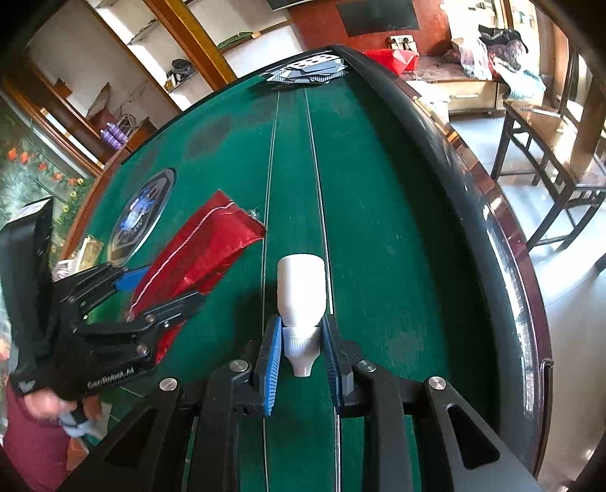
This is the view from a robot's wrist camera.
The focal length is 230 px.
Question: Find the depth of the spot at (362,419). Give it in centimeters. No need to be exact.
Answer: 10 cm.

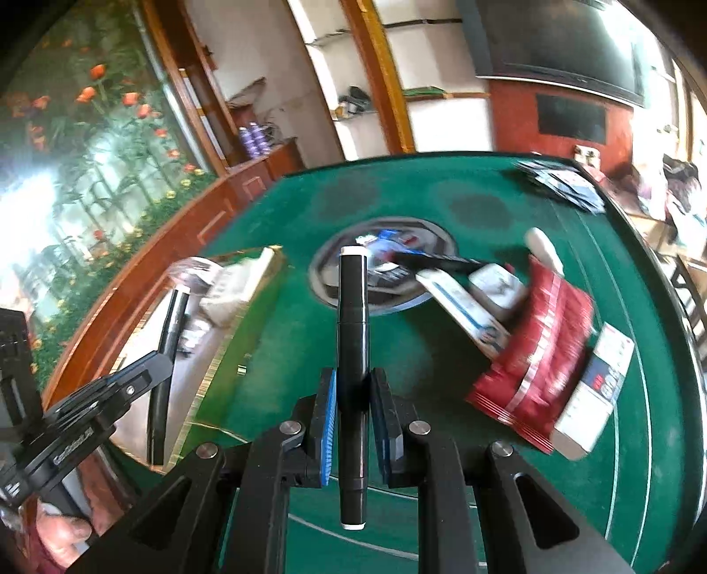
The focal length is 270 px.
Question: Find the depth of the spot at (319,531). Give it in centimeters. No need to be exact.
Answer: 15 cm.

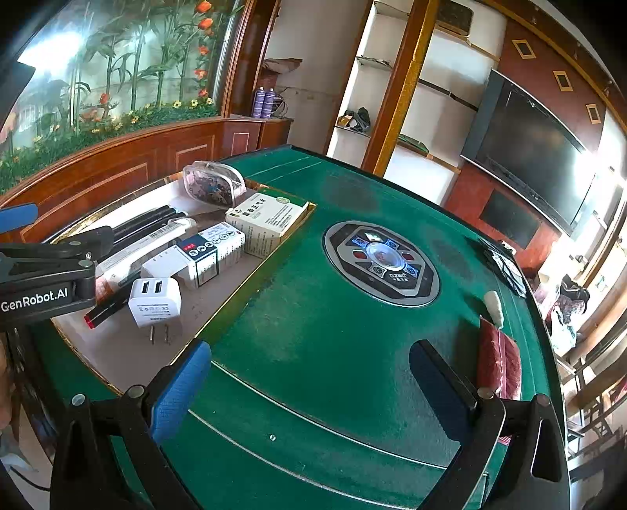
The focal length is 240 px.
Question: Find the depth of the spot at (270,135). Give it in centimeters. No need to be exact.
Answer: 144 cm.

